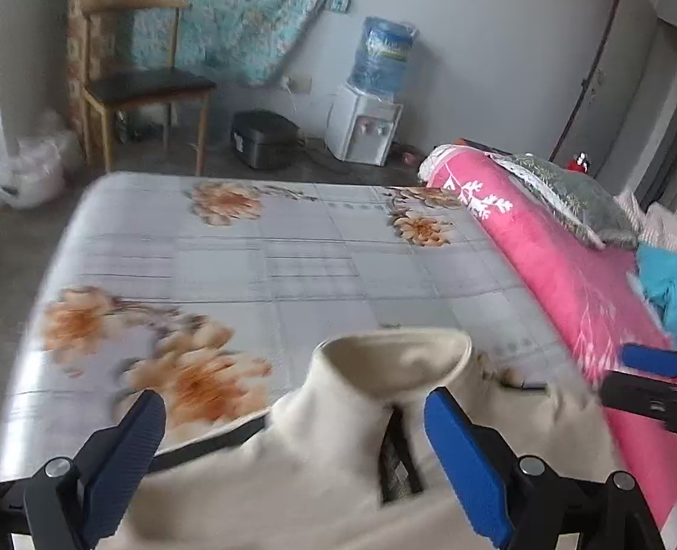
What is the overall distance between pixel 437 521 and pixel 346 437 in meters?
0.09

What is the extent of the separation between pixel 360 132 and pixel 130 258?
1.57 m

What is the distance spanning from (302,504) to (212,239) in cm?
29.5

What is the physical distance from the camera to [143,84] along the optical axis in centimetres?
97.5

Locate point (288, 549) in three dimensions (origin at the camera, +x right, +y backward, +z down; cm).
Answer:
(-2.6, -17.8, 16.9)

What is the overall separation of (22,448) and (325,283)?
33.1 centimetres

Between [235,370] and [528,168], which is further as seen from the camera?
[528,168]

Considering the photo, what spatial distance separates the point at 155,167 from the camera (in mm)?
1317

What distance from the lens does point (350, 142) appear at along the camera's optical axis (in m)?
1.75

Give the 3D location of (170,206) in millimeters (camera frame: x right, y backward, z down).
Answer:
(-209, -420, -90)

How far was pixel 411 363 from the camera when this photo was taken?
0.27 m

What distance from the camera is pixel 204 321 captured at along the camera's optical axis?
310 mm

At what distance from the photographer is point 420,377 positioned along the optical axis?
0.27 metres

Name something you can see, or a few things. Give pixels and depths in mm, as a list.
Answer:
- flowered bedsheet (293, 258): 408 mm
- beige jacket (323, 542): 186 mm

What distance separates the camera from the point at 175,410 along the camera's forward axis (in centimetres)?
24.0

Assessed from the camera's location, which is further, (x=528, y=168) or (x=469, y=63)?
(x=469, y=63)

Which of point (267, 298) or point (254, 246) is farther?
point (254, 246)

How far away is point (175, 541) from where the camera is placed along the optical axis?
0.16 meters
